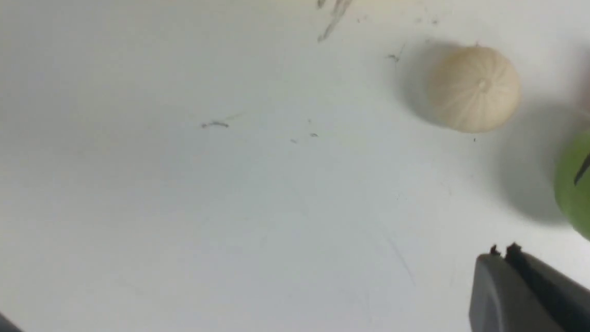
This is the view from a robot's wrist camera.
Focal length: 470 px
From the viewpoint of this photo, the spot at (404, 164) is 12 inches away.
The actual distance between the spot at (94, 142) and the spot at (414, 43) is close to 8 inches.
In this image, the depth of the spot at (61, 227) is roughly 12 inches.
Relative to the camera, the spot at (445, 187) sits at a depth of 12 inches.
